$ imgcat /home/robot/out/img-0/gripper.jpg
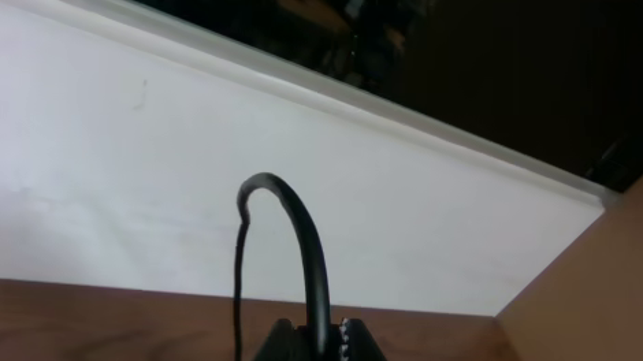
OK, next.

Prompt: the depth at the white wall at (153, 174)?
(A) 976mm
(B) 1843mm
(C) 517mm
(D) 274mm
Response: C

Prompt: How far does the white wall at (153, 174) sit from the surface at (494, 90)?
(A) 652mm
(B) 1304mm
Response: A

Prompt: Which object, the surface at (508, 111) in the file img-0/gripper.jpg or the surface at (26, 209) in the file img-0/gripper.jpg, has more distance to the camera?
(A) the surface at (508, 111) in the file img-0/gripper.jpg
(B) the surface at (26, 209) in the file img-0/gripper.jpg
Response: A

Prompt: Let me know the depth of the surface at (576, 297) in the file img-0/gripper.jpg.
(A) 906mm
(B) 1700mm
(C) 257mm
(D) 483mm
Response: A

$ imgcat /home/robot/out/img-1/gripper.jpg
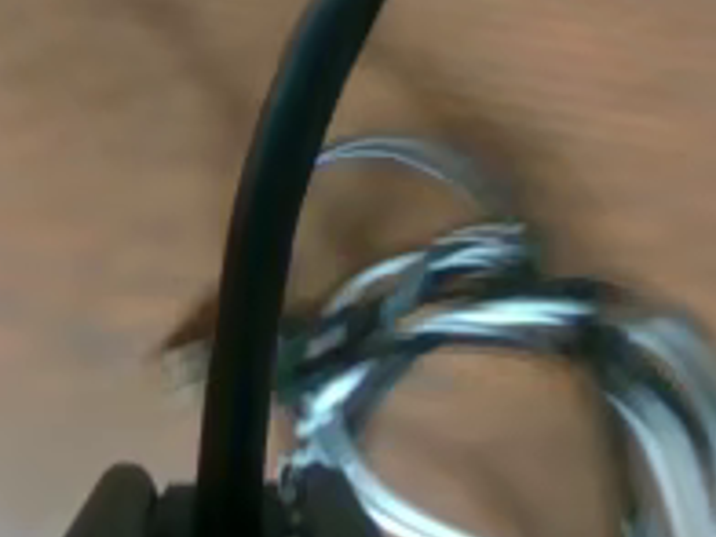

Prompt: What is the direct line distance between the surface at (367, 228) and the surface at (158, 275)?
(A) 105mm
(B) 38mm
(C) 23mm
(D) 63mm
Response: D

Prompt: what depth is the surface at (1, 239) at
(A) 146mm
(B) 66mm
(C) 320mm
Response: C

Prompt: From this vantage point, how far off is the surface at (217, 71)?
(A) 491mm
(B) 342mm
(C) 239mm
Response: B

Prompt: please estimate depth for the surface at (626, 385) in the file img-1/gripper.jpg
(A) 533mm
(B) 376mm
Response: B

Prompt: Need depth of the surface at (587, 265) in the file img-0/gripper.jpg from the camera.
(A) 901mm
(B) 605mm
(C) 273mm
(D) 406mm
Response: A

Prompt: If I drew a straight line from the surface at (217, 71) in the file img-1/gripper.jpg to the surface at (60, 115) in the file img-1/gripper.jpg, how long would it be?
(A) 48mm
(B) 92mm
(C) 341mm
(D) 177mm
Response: A

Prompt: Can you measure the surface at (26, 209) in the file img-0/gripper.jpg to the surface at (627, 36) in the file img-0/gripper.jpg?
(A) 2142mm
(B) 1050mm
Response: B

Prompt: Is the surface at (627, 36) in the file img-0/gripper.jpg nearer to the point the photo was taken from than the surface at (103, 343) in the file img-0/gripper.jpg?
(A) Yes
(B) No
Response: B

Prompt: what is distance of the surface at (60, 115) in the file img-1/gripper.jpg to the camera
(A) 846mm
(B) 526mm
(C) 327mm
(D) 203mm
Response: C

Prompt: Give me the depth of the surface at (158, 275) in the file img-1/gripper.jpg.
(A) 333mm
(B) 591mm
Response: A

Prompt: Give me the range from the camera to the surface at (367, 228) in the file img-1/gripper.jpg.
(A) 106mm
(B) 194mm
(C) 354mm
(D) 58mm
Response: C

